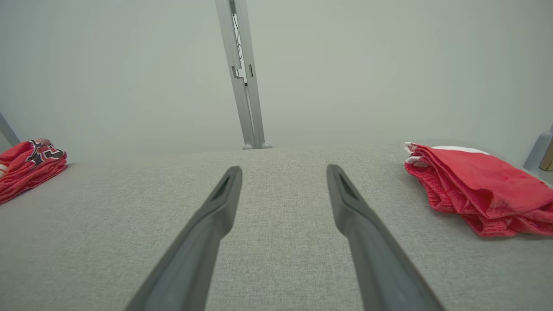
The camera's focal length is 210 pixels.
Seen from the camera, point (x=492, y=69) lies at a depth of 584 mm.
Seen from the camera, point (x=497, y=114) lies at a depth of 641 mm.
Seen from the camera, point (x=495, y=147) lies at a depth of 692 mm.
